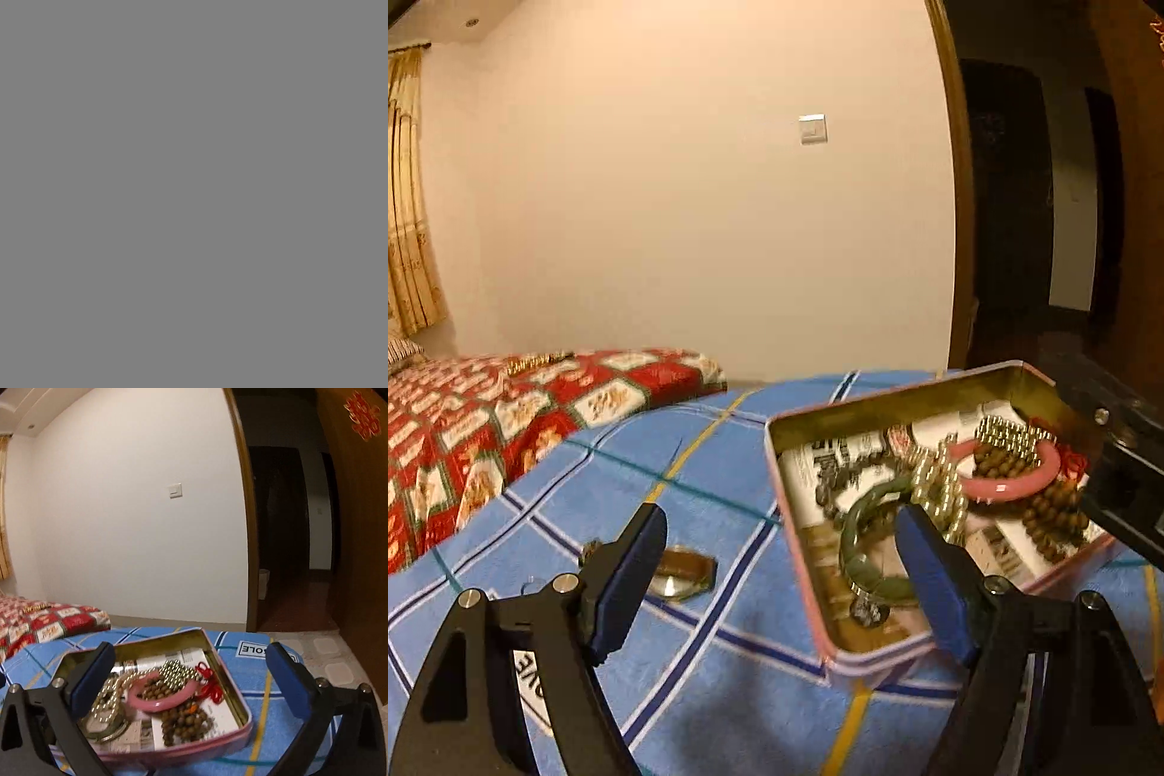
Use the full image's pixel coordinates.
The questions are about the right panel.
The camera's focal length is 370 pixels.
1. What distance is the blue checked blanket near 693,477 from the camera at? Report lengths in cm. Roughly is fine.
24 centimeters.
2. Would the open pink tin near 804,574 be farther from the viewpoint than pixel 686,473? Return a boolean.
False
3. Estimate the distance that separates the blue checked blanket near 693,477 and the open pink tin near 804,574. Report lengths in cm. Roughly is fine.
13 centimeters.
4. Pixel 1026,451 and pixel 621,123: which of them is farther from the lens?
Pixel 621,123.
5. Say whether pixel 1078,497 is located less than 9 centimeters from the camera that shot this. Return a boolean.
False
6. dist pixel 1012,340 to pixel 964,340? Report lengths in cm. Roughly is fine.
122 centimeters.
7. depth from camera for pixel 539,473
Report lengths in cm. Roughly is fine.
25 centimeters.
